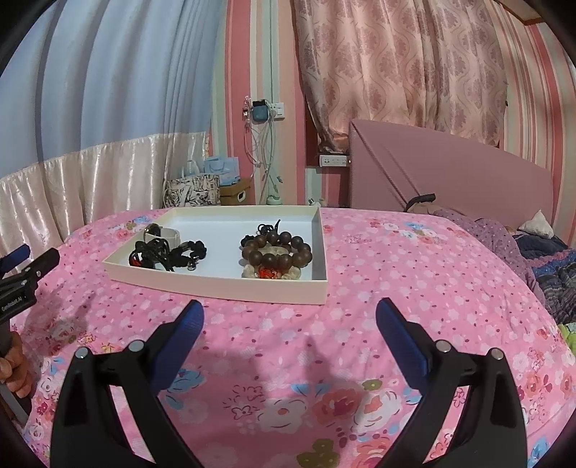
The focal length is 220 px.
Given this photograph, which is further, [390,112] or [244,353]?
[390,112]

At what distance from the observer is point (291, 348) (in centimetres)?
17.9

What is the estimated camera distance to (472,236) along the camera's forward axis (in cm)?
36.1

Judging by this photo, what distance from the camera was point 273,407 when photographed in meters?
0.13

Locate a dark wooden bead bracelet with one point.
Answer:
[277, 248]

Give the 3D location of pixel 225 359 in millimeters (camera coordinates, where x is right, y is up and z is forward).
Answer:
(-55, -106, 166)

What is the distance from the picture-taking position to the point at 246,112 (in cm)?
103.9

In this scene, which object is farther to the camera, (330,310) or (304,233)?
(304,233)

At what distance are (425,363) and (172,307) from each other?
249 mm

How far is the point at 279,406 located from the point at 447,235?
1.387ft

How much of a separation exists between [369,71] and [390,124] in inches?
12.36

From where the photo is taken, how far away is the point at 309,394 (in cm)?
13.7

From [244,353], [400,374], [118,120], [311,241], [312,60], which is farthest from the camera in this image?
[312,60]

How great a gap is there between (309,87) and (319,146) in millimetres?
318

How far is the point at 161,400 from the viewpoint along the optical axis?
0.12 m

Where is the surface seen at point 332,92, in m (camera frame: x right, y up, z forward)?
(0.224, 0.734, 0.942)

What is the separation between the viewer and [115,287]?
246mm

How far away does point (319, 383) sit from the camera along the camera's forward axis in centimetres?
14.5
